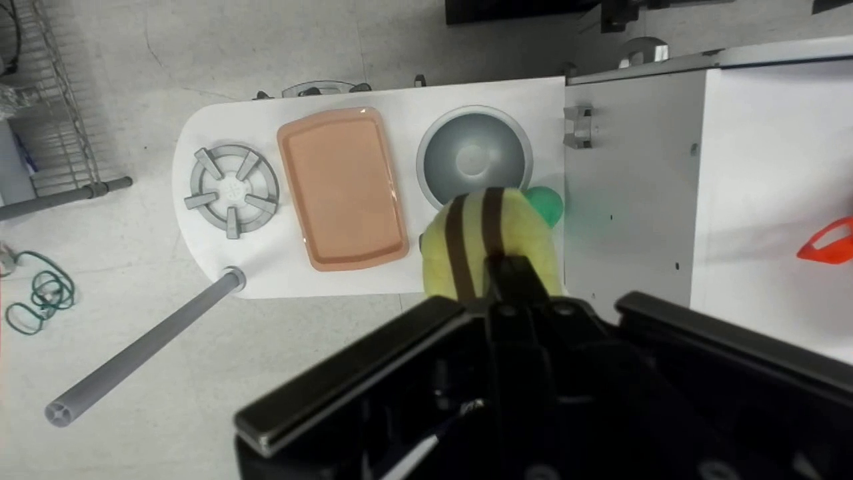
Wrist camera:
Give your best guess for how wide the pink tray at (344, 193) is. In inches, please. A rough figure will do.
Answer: 6 in
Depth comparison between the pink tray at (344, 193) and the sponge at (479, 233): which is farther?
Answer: The pink tray
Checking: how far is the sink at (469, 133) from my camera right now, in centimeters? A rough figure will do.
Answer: 70 cm
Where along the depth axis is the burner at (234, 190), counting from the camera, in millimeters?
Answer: 730 mm
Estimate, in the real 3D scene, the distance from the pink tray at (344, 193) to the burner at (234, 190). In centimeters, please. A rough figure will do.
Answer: 17 cm
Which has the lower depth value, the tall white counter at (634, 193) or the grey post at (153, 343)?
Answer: The tall white counter
